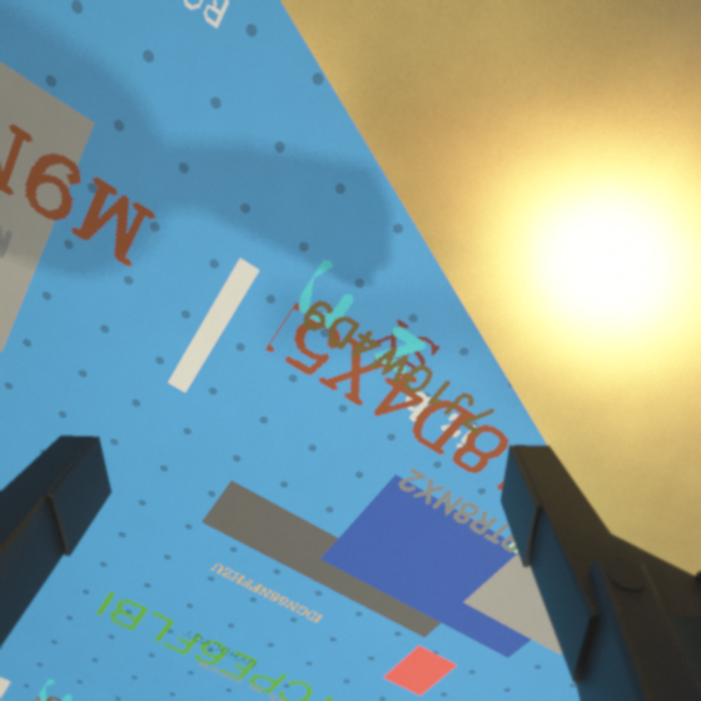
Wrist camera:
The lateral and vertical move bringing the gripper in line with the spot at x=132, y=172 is 56 millimeters to the left and 46 millimeters up.
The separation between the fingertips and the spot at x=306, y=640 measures 171 millimeters.
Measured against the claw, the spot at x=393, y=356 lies right.
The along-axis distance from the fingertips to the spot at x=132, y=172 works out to 78 millimeters.
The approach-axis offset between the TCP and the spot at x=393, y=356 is 75 millimeters.
